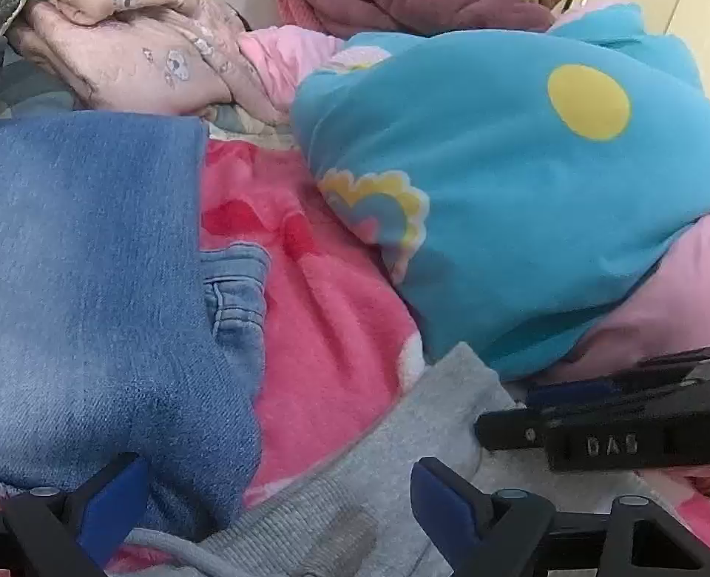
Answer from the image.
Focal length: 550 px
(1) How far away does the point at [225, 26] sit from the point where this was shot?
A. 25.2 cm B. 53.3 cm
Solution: B
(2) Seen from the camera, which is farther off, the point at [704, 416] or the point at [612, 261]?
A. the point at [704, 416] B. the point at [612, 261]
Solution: B
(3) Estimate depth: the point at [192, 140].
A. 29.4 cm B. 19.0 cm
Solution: A
